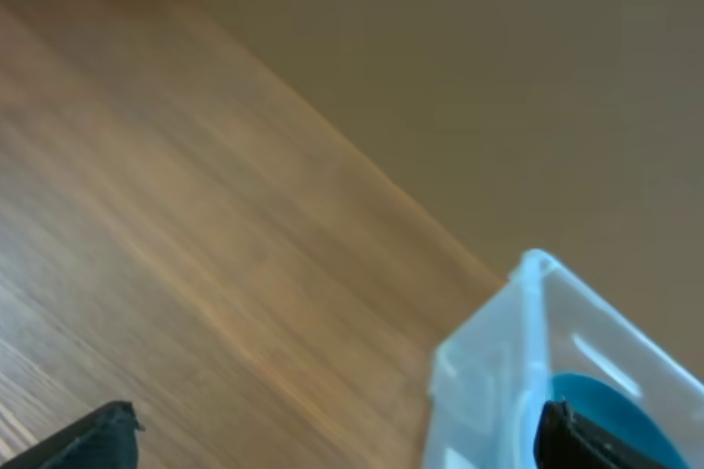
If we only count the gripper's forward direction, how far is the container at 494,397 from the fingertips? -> Roughly 18.0 centimeters ahead of the tips.
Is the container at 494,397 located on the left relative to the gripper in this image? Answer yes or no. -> no
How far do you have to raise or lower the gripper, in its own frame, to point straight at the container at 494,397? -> Shift 15.9 centimeters down.
